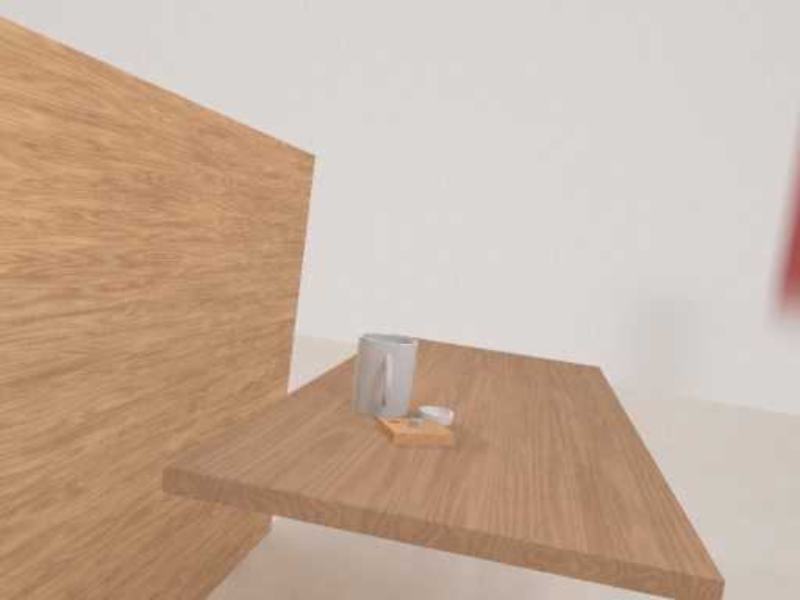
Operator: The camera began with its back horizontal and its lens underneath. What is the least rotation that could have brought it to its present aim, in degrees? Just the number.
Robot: 85
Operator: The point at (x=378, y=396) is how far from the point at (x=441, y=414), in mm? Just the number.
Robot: 111
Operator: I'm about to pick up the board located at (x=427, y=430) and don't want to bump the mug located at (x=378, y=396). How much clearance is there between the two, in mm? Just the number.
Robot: 31
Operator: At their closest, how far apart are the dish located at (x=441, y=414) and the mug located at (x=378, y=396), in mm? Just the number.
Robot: 21
